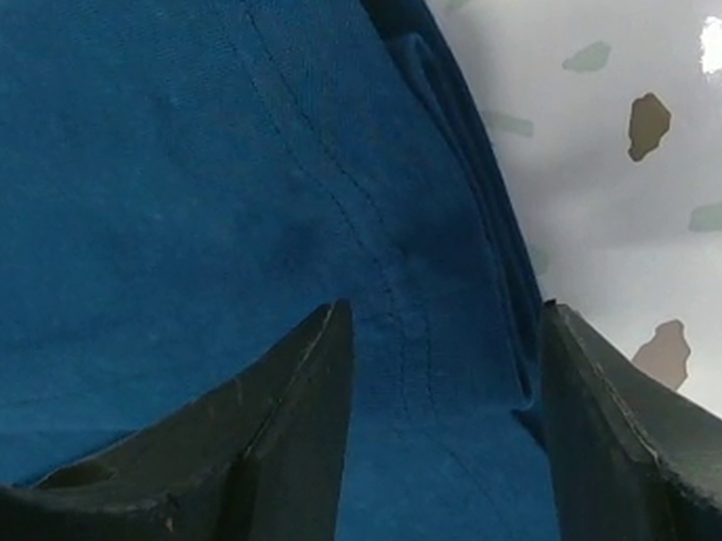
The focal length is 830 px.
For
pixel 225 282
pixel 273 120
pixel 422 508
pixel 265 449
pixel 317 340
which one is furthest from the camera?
pixel 422 508

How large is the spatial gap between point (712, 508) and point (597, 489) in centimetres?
3.9

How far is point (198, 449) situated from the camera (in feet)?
0.28

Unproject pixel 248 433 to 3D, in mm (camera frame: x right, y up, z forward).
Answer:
(-12, -17, 91)

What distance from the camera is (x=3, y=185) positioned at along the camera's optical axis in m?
0.17

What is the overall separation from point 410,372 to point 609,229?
51 millimetres

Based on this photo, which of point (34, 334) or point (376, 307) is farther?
point (34, 334)

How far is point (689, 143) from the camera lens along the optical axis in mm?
145

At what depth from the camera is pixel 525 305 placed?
16.4cm

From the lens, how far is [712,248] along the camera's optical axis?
0.505 feet

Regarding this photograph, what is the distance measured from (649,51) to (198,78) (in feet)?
0.26

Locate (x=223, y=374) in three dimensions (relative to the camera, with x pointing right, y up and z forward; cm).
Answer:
(-3.0, -2.2, 18.6)

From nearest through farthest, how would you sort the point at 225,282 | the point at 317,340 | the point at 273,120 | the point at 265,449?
the point at 265,449
the point at 317,340
the point at 273,120
the point at 225,282

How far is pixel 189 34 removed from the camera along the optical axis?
14.5cm

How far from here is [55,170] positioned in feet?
0.55

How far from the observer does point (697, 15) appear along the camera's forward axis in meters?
0.13

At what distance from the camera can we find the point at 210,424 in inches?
3.67

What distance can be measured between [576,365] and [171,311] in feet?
0.32

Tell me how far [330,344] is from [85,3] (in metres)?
0.08

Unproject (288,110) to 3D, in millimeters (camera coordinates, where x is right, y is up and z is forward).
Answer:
(-13, 28, 147)

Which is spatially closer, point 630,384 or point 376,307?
point 630,384

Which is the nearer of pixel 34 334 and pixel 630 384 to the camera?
pixel 630 384

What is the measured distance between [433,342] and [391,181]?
3.7 centimetres
